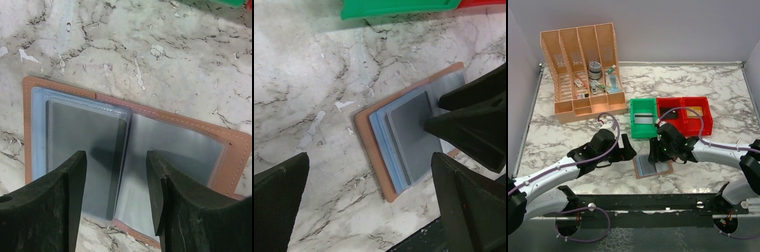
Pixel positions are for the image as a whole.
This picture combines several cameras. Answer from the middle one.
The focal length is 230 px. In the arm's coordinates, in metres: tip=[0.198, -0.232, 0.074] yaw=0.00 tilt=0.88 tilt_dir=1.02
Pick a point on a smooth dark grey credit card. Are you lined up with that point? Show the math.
Smooth dark grey credit card: pixel (413, 137)
Spot straight below the gripper: (332, 140)
Error right in the image ≈ 0.084 m
Error up in the image ≈ -0.004 m
Image right, in the arm's axes = (cos(yaw), sin(yaw)) = (cos(0.00), sin(0.00)) = (1.000, 0.000)
Image up, in the arm's axes = (-sin(yaw), cos(yaw)) = (0.000, 1.000)
Move = error right × image right + error up × image up = 0.084 × (1.000, 0.000) + (-0.004) × (0.000, 1.000) = (0.084, -0.004) m
New position = tip + move = (0.198, -0.232) + (0.084, -0.004) = (0.282, -0.236) m
Distance to move = √(0.084² + (-0.004)²) = 0.084 m
Lined up (within 0.02 m)? 0.084 ≥ 0.02, so no
